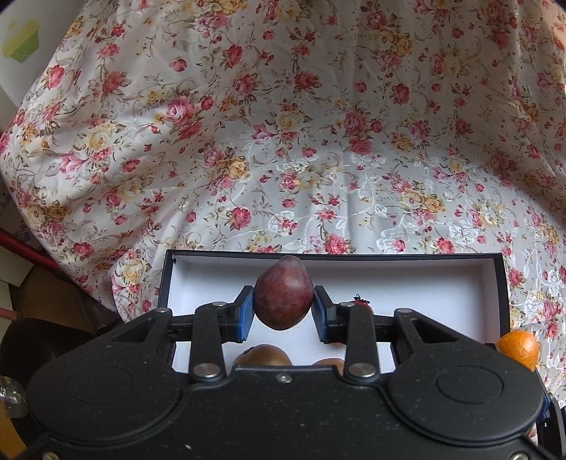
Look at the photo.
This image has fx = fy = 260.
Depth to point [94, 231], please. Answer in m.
Maybe 0.226 m.

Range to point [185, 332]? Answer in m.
0.091 m or so.

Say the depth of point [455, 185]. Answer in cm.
Maybe 28.6 cm.

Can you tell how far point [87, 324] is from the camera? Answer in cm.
I'd say 57.1 cm.

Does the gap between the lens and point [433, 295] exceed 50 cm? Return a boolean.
false

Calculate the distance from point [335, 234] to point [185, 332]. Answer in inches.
Just about 7.8 in.

